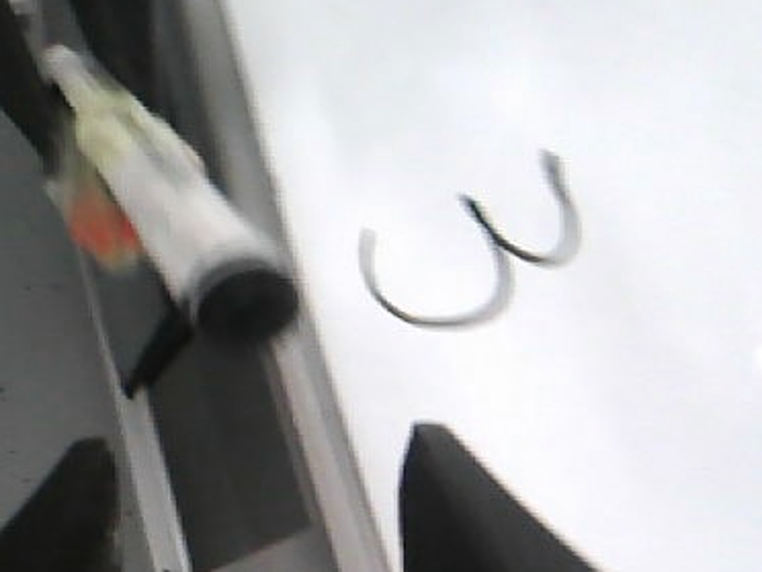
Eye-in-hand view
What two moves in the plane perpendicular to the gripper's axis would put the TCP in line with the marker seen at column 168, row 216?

left: 1.5 cm / up: 2.2 cm

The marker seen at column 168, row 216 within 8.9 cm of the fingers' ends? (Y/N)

Y

